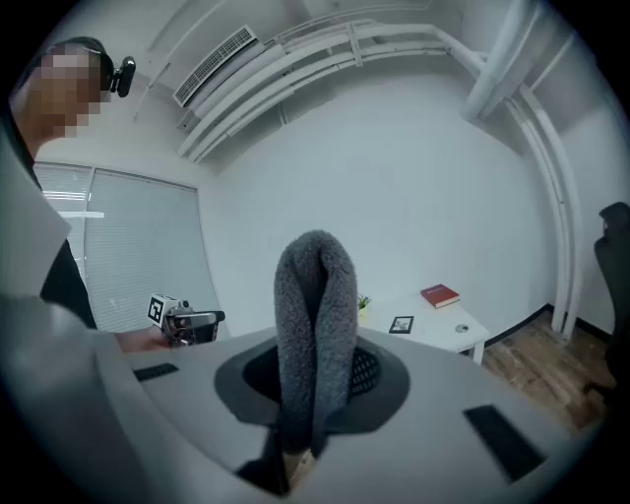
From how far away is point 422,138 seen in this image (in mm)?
861

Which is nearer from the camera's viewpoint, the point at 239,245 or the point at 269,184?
the point at 269,184

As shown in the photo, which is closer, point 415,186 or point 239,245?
point 415,186

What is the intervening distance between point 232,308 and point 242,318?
163 millimetres

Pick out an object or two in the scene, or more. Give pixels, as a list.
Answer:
- folded grey fuzzy cloth [316,295]

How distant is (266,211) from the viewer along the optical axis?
1.348 m

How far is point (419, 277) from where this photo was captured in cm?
95.6

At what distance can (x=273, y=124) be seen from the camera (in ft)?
4.233

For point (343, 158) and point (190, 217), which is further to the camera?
point (190, 217)

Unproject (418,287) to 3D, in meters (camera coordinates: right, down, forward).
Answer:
(0.768, 0.284, 0.961)

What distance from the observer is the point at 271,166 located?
1.317 meters

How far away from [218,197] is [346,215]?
61.83 inches

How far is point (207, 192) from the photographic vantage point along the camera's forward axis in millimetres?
1445

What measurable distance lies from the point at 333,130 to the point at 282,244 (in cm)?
112.7

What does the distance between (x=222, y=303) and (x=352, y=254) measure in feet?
4.468

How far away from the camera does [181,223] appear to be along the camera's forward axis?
1.133 meters

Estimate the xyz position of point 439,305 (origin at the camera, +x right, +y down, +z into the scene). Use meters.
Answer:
(0.724, 0.327, 0.692)

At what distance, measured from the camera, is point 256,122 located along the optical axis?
4.477ft
